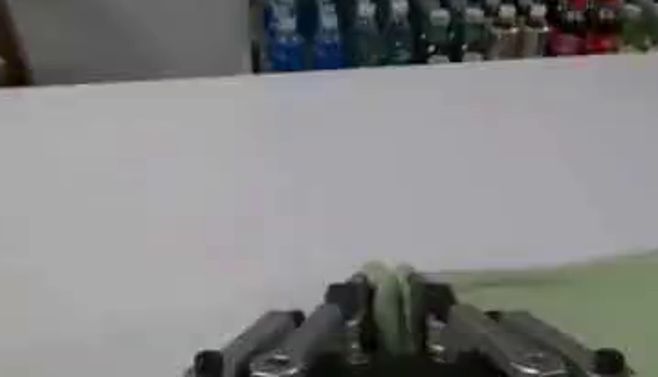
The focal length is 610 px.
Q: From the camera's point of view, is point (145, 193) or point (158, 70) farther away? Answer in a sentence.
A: Point (158, 70) sits farther back.
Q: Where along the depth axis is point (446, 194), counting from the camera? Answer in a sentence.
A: Point (446, 194) sits about 11.1 inches away.
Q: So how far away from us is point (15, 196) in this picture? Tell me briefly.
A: 11.0 inches or so.
